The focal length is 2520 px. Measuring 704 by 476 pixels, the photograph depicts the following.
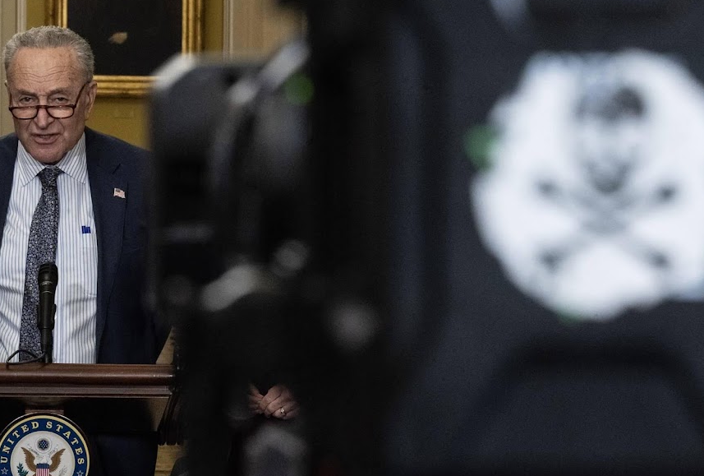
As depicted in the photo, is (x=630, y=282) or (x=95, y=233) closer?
(x=630, y=282)

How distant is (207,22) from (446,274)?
47.5 ft

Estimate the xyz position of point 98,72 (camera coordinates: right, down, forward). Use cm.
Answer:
(-153, -100, 1527)

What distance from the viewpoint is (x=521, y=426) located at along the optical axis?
3.13 feet

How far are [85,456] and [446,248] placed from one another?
11.1 ft

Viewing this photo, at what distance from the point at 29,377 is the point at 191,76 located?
10.1 feet

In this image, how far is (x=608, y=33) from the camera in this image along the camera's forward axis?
937 millimetres

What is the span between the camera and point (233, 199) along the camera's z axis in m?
1.10

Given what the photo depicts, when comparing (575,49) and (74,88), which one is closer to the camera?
(575,49)

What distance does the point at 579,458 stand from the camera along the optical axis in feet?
3.12

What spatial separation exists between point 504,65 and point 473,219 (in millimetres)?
59

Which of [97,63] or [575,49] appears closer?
[575,49]

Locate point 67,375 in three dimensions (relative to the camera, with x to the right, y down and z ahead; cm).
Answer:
(-47, 23, 417)

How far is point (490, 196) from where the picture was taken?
923mm

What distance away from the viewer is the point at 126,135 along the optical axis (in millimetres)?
15487

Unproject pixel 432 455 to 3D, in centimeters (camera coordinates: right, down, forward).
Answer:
(3, 8, 93)

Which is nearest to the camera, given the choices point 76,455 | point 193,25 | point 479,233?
point 479,233

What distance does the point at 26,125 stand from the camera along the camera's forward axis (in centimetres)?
426

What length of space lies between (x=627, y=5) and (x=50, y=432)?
341 cm

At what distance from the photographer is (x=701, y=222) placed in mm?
942

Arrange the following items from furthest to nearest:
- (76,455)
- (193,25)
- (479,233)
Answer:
(193,25), (76,455), (479,233)

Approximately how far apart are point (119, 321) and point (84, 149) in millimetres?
337

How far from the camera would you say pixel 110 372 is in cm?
415
